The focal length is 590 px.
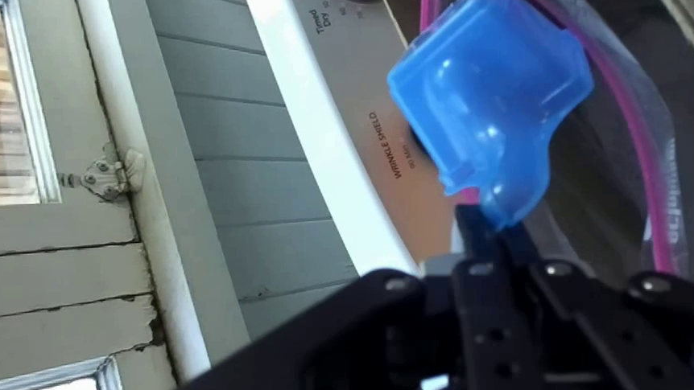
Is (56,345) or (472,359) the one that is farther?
(56,345)

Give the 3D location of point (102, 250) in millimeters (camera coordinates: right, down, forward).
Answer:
(-215, 49, 534)

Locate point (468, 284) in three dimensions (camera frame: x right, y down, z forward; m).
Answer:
(0.025, 0.018, 0.122)

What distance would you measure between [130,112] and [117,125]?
2.6 cm

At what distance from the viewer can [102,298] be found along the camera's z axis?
1.688 ft

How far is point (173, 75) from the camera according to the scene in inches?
27.31

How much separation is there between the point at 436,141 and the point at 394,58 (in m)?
0.276

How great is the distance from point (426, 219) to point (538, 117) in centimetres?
22.8

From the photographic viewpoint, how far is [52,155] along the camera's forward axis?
0.548 meters

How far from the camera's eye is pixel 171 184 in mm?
550

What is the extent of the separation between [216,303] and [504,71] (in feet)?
1.377

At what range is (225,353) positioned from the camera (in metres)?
0.503

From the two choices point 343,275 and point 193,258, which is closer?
point 193,258

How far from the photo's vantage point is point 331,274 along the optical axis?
70.3 centimetres

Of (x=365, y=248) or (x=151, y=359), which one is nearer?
(x=365, y=248)

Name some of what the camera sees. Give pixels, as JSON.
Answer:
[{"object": "plastic bag", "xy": [647, 168]}]

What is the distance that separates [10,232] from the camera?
0.493 meters

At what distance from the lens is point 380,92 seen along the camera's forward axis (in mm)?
408
